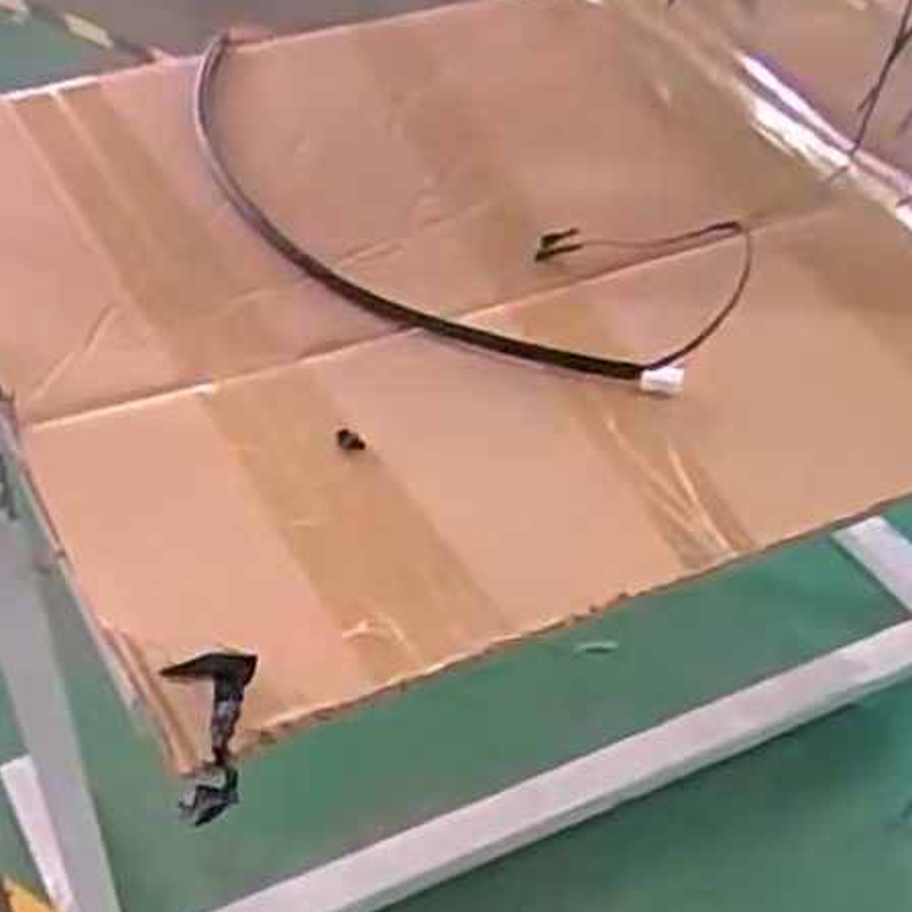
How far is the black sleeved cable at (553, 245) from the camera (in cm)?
69.8
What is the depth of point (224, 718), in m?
0.48
